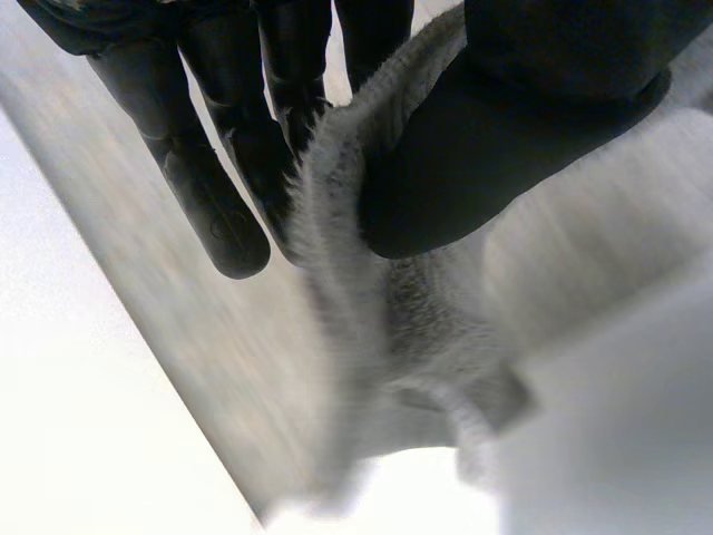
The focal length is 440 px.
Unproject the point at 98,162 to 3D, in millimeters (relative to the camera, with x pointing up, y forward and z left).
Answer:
(148, 587, 350)

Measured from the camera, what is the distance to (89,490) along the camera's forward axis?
411 millimetres

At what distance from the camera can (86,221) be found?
605 mm

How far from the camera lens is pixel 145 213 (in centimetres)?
61.2

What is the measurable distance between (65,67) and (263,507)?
579 millimetres

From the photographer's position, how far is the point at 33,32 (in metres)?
0.541

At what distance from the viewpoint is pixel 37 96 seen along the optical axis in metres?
0.557

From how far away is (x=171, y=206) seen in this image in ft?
2.010

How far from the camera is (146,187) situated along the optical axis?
23.76 inches

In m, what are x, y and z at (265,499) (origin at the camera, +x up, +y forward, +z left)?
(-0.218, 0.415, 0.088)

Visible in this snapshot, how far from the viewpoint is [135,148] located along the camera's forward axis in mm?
589

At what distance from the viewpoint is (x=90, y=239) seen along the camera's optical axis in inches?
24.08

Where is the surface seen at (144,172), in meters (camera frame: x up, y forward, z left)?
(0.136, 0.598, 0.293)
